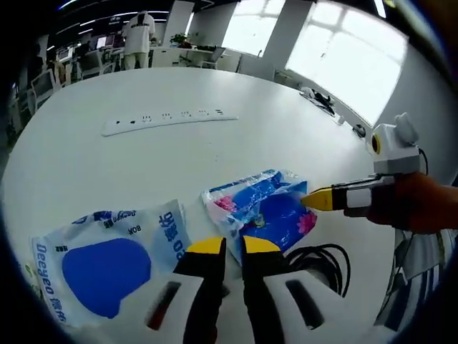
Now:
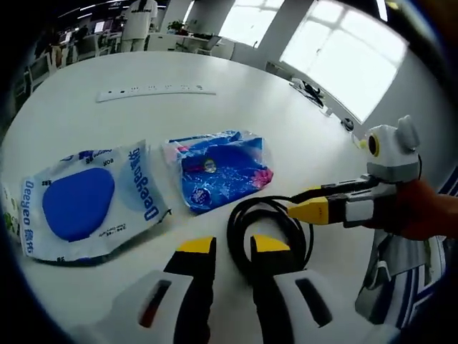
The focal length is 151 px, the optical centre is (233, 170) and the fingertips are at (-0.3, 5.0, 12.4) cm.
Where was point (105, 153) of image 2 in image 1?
[128, 217]
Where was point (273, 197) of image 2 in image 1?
[321, 246]
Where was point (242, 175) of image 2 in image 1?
[289, 223]
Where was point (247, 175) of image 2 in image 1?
[294, 222]
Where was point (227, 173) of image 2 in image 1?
[275, 223]
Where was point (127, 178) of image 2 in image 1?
[164, 250]
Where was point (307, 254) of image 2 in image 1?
[344, 291]
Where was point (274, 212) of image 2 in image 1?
[318, 258]
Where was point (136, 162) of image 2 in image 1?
[172, 232]
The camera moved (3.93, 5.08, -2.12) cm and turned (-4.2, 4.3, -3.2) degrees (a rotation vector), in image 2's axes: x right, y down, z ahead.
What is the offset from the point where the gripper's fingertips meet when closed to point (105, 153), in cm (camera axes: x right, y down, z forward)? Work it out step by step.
Match in image 1: (128, 217)
Lens distortion: too large to triangulate
Depth ≈ 13.0 cm
Right of the camera ≈ -15.2 cm
Down from the camera ≈ -2.1 cm
From the fingertips = (right, down, depth) - fingertips = (-15.2, -2.1, 13.0) - (-0.3, 5.0, 12.4) = (-14.9, -7.1, 0.6) cm
Between the fingers? no
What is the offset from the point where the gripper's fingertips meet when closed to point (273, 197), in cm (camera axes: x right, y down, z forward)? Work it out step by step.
Match in image 1: (321, 246)
Lens distortion: too large to triangulate
Depth ≈ 19.0 cm
Right of the camera = (x - centre x) * depth / focal length = (273 - 233) * 19.0 / 151 = 5.0 cm
Down from the camera = (y - centre y) * depth / focal length = (197 - 170) * 19.0 / 151 = 3.4 cm
From the fingertips = (right, down, depth) - fingertips = (5.0, 3.4, 19.0) - (-0.3, 5.0, 12.4) = (5.3, -1.6, 6.6) cm
Between the fingers? no
